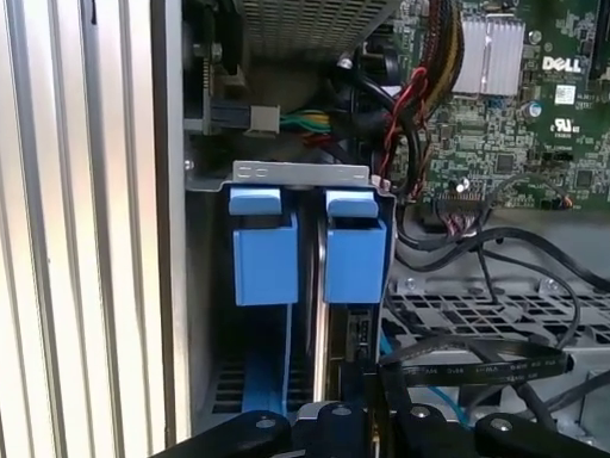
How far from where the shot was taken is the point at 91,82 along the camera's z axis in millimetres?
295

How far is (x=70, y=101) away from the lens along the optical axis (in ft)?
0.971

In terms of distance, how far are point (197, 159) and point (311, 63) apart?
0.457 ft

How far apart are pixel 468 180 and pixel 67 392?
305 mm

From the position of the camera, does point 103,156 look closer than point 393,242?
No

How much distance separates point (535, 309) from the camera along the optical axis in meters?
0.290

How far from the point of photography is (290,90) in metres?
0.275

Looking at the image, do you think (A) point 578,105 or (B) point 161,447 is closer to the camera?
(A) point 578,105

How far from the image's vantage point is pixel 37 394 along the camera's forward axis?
0.326m

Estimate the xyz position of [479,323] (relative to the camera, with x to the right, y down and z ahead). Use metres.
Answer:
(0.100, 0.054, 0.264)

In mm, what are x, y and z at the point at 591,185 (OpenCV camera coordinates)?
(193, -29, 306)

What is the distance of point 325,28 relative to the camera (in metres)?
0.182

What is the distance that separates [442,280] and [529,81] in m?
0.140

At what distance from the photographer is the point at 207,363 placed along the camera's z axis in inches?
9.22

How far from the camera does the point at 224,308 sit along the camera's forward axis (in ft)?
0.970

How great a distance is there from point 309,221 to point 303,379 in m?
0.076

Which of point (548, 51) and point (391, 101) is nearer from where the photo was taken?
point (391, 101)

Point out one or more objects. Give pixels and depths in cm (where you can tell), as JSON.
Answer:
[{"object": "finned silver heatsink", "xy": [487, 55], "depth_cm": 27.7}, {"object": "flat black disk wire", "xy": [475, 365]}, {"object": "green motherboard", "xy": [571, 88], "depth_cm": 29.0}]
